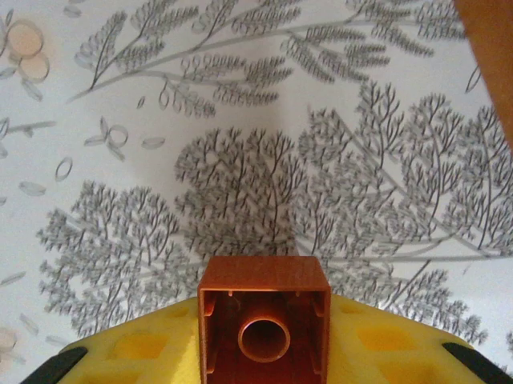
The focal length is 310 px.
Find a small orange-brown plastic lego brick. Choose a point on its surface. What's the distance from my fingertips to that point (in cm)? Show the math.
Where the fingertips would meet: at (262, 310), depth ~ 9.3 cm
Small orange-brown plastic lego brick: at (264, 304), depth ~ 8.3 cm
Ahead = object depth - fingertip depth = 8.3 - 9.3 = -1.0 cm
Right of the fingertips ~ 0.0 cm
Down from the fingertips ~ -0.6 cm
Distance = sqrt(ahead**2 + right**2 + down**2) = sqrt((-1.0)**2 + 0.0**2 + (-0.6)**2) = 1.2 cm
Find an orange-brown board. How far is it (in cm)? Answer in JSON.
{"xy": [486, 19], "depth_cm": 7.9}
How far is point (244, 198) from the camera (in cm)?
9.5
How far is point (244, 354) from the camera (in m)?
0.079
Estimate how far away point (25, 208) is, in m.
0.097
